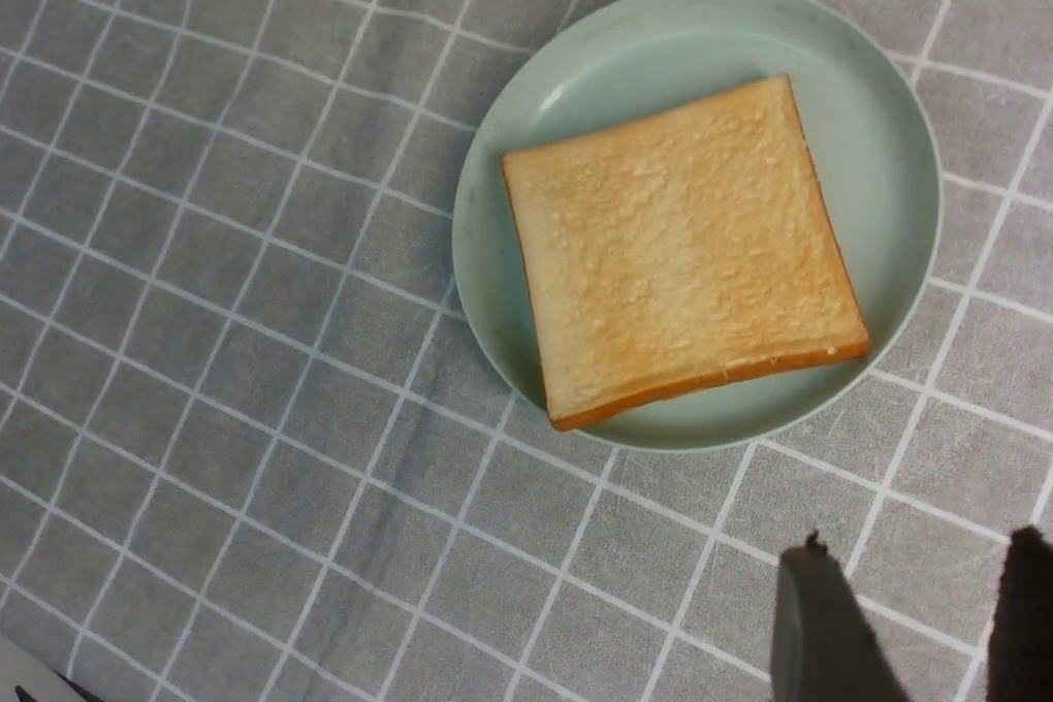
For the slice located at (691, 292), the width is 11 cm.
